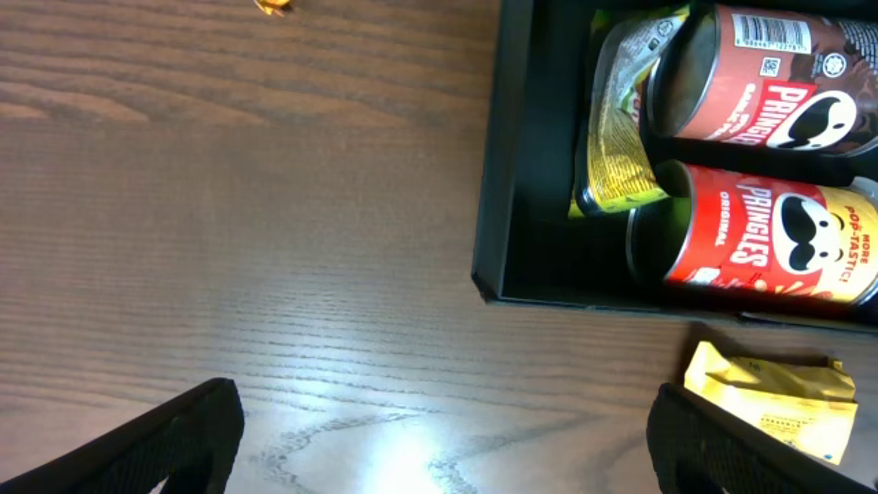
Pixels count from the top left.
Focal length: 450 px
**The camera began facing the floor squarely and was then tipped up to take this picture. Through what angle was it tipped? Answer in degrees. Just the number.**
4

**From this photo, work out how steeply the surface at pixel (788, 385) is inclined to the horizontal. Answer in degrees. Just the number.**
63

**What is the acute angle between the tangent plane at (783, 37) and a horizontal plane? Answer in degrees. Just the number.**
16

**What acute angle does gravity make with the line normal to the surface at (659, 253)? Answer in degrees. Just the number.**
83

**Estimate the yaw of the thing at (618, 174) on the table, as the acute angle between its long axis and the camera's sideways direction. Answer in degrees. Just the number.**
83

